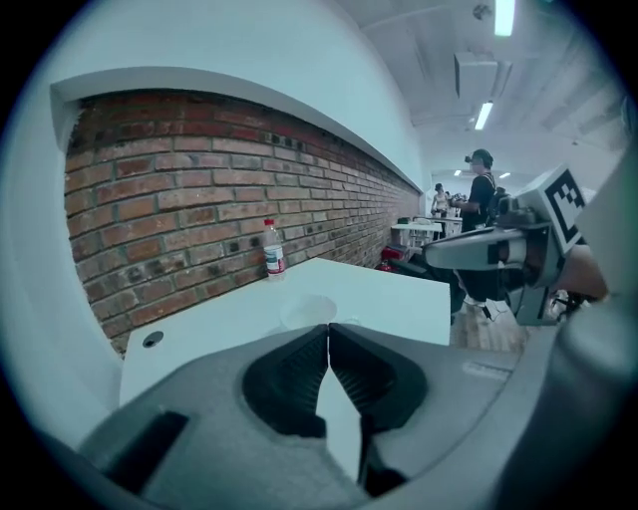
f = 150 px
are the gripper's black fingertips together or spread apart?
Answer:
The fingertips are together at the front.
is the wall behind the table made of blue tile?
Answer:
No, it's reddish brick.
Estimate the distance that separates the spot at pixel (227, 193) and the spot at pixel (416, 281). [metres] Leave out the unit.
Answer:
0.689
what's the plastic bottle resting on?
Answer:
It's on the white table, next to the wall.
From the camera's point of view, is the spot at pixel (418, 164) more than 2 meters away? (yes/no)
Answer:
Yes.
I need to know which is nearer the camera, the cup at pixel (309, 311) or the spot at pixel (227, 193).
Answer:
cup at pixel (309, 311)
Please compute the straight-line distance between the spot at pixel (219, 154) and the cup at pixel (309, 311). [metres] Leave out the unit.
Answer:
0.541
